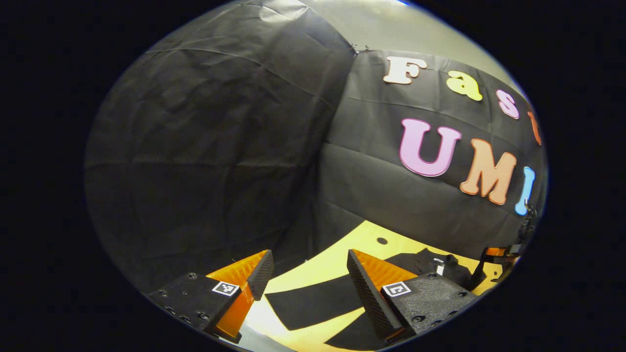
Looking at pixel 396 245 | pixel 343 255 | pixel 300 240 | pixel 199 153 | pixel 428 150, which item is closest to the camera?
pixel 199 153

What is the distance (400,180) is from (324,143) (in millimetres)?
481

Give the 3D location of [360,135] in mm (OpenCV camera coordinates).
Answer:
(258, -258, 781)

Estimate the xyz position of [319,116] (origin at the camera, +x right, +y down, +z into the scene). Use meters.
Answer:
(0.034, -0.352, 0.724)

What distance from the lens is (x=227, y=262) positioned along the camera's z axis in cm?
45.8

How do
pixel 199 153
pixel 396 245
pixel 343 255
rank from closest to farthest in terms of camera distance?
pixel 199 153 < pixel 343 255 < pixel 396 245

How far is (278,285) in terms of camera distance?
0.262 metres

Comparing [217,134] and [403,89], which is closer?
[217,134]

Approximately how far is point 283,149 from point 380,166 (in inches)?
18.59

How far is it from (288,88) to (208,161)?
42.4 cm

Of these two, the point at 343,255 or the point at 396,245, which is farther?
the point at 396,245

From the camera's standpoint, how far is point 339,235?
844 millimetres

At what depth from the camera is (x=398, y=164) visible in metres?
0.673

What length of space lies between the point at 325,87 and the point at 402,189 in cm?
71.0

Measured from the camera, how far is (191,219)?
0.334 metres

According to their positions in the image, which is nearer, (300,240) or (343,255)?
(343,255)

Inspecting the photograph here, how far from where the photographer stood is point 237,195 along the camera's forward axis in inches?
18.27

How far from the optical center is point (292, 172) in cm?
67.6

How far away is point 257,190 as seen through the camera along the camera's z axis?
53.1 centimetres

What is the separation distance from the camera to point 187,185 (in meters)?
0.310

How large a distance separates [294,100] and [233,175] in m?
0.401

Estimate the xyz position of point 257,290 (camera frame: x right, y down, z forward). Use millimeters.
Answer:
(-41, 95, 81)

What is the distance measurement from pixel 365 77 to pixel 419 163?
27.91 inches
